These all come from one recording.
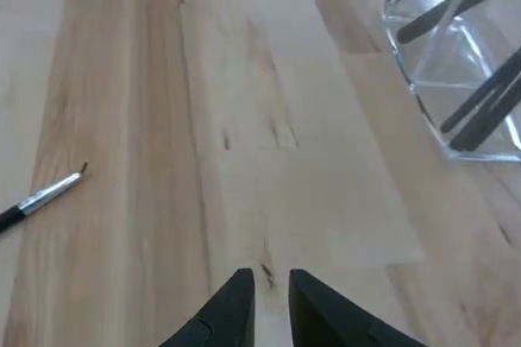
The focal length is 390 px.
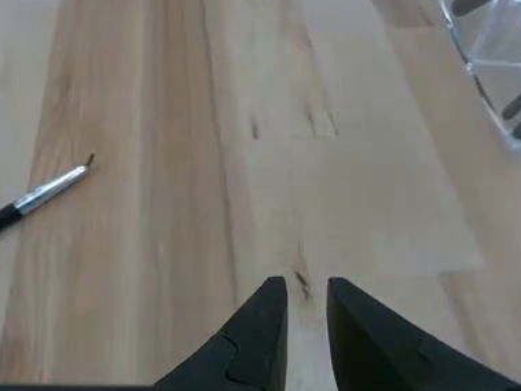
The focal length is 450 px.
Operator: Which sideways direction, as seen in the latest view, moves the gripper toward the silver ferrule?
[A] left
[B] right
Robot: [A]
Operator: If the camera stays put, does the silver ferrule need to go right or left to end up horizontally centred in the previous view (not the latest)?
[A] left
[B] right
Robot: [B]
